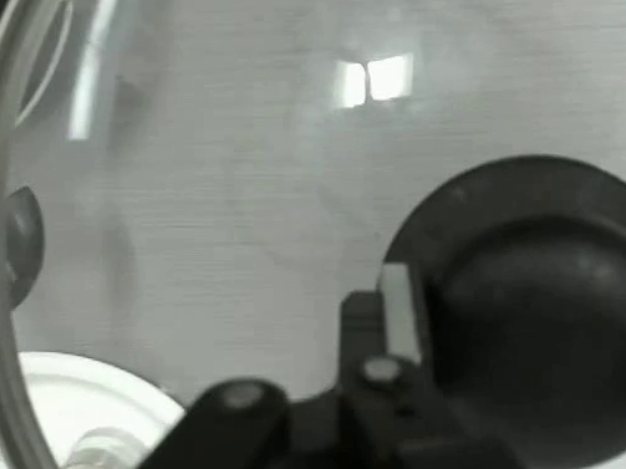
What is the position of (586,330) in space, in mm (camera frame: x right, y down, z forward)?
(45, 16, 146)

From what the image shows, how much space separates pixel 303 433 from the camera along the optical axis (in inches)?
4.75

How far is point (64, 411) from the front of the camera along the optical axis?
581 mm

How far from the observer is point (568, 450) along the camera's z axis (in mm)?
152

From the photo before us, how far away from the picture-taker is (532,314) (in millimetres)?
147

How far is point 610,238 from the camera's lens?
147mm

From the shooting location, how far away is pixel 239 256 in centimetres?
54.7

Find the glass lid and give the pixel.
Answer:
(548, 34)

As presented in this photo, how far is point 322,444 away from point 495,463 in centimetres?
2.7

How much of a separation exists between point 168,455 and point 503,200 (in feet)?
0.25

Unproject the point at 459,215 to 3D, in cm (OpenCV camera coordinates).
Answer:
(2.6, -0.3, 15.7)

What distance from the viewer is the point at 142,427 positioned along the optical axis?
574 millimetres

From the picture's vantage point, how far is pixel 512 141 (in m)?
0.50
